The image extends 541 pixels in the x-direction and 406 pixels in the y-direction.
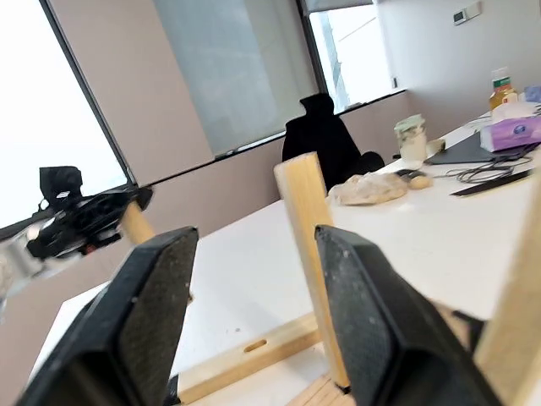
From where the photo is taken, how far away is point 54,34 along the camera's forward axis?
47.35 inches

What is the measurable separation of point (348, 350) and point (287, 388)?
248mm

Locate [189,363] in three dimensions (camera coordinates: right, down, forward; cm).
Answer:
(-10.3, 20.2, 35.7)

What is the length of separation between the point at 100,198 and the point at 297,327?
0.284m

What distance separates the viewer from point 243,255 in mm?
642

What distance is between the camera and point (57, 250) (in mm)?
290

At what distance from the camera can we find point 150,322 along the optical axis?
0.213 ft

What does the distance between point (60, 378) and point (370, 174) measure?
817 mm

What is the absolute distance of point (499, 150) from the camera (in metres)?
0.694

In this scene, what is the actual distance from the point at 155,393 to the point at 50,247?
306 mm

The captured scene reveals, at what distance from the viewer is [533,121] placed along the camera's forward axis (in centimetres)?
63.0

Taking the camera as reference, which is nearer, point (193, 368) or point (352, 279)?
point (352, 279)

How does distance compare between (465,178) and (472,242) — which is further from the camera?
(465,178)

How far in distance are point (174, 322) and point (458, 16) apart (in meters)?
2.610

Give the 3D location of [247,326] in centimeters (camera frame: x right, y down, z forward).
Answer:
(-2.6, 16.4, 39.0)

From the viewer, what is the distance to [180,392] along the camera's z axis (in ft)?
0.979

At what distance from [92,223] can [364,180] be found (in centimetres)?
66.9

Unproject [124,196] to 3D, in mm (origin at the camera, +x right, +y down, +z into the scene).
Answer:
(-162, -24, 298)

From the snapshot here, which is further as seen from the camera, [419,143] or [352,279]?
[419,143]

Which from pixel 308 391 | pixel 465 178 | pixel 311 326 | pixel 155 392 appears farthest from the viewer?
pixel 465 178

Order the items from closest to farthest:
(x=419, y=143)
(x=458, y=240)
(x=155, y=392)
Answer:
(x=155, y=392) < (x=458, y=240) < (x=419, y=143)

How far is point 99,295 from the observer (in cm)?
6.2

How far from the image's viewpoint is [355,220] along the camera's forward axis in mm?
620
